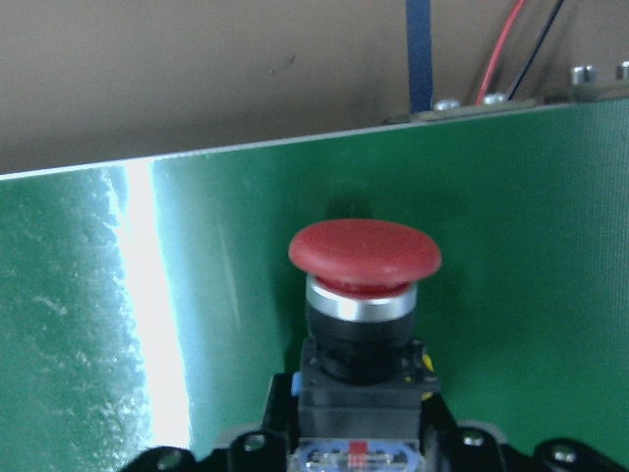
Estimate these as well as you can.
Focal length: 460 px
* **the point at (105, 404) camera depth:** 165 mm
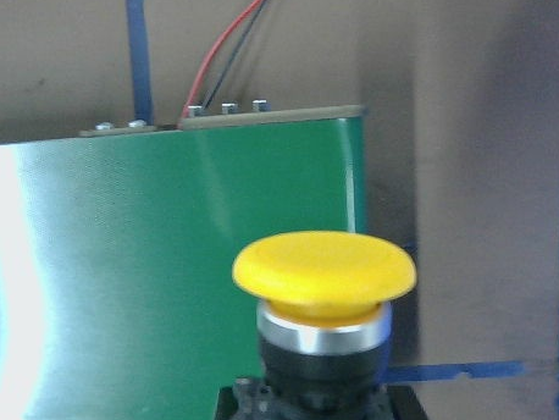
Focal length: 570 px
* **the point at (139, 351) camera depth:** 265 mm
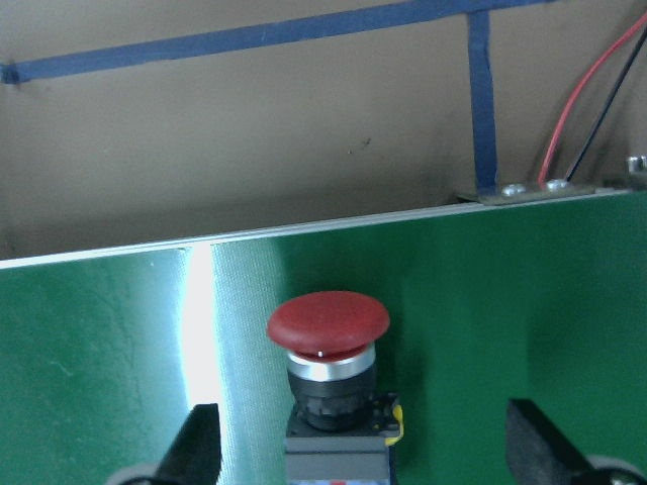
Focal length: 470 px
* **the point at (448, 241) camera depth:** 163 mm
